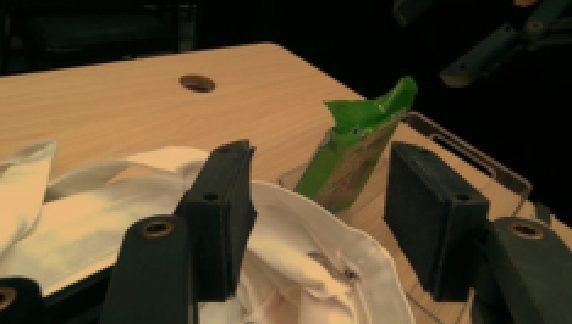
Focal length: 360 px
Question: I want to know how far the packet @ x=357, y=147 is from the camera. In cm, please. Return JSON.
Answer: {"answer_cm": 24.9}

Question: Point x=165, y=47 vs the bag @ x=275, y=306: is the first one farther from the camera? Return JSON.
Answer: {"answer": true}

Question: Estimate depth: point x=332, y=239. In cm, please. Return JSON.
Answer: {"answer_cm": 22.2}

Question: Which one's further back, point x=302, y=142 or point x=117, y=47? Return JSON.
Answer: {"answer": "point x=117, y=47"}

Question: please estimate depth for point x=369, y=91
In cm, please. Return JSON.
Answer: {"answer_cm": 120.7}

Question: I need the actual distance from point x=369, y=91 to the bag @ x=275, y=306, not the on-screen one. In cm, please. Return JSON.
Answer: {"answer_cm": 105.3}

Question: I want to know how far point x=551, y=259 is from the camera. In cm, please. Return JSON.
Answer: {"answer_cm": 6.1}

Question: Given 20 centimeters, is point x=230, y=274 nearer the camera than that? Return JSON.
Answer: {"answer": true}

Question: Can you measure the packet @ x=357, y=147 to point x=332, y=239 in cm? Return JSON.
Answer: {"answer_cm": 6.7}

